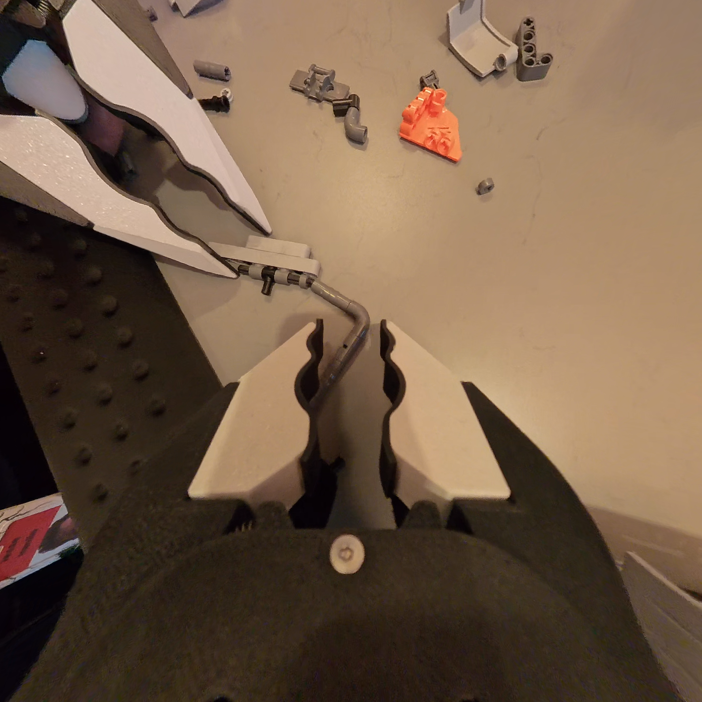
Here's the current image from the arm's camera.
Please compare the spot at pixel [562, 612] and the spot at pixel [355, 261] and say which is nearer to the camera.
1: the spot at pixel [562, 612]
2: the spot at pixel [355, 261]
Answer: 1
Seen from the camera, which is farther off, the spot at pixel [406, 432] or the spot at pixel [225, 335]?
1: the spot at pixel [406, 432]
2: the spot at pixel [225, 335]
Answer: 2
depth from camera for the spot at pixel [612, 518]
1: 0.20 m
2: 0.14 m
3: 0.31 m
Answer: 2
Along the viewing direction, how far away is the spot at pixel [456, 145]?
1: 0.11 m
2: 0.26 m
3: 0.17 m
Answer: 3
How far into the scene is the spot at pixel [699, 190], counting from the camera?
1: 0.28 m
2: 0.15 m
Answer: 2
